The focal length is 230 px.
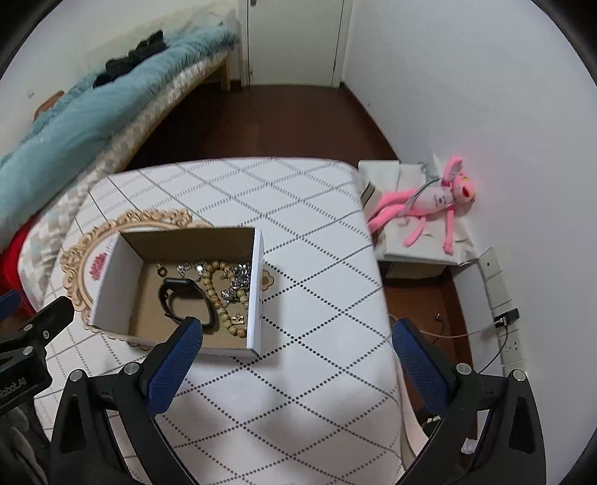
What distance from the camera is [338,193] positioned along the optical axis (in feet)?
1.162

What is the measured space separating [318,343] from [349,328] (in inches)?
1.57

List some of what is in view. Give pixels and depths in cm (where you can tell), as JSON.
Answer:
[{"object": "wooden bead bracelet", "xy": [220, 298]}, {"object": "open cardboard box", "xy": [111, 283], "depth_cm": 19.7}, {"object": "black watch band", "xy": [185, 302]}, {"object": "pink plush toy", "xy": [433, 205], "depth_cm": 63.0}, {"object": "white table", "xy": [306, 298], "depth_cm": 26.3}]

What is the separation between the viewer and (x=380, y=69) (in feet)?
3.294

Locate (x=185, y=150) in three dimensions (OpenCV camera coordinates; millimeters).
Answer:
(-641, -593, 1113)

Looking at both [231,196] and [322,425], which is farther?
[231,196]

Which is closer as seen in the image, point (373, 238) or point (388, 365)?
point (388, 365)

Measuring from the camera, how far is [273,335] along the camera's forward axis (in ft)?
0.783

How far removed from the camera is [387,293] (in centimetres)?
73.5

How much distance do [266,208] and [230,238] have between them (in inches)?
4.31

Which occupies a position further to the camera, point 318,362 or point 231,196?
point 231,196

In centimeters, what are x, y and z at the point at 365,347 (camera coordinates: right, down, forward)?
(7.6, 10.5, 23.5)

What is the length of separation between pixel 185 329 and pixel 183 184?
336mm

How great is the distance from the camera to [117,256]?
209mm

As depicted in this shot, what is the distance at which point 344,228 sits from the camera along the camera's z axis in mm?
319

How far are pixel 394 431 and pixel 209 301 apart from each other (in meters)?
0.260

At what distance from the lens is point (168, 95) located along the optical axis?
669mm

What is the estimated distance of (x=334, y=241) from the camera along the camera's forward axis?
0.306m
